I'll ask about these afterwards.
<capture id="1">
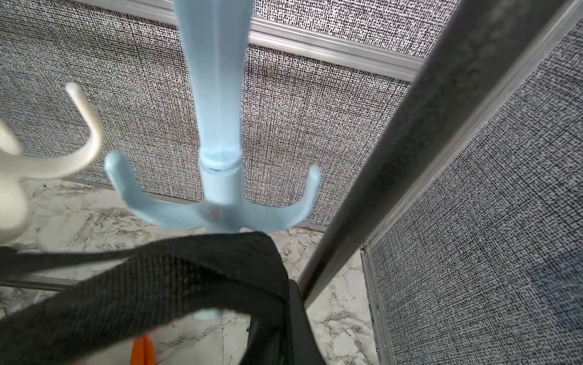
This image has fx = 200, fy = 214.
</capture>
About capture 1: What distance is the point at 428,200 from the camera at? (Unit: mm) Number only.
477

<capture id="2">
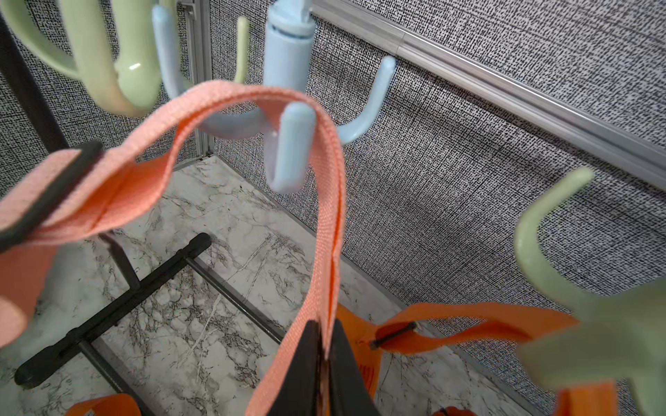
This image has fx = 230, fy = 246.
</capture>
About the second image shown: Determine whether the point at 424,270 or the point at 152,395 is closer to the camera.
point at 152,395

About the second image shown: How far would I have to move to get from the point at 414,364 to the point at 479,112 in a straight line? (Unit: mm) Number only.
485

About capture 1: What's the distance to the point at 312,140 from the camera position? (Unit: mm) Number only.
479

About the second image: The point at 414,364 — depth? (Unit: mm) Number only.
510

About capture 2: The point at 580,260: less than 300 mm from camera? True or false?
false

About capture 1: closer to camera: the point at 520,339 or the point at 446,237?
point at 520,339

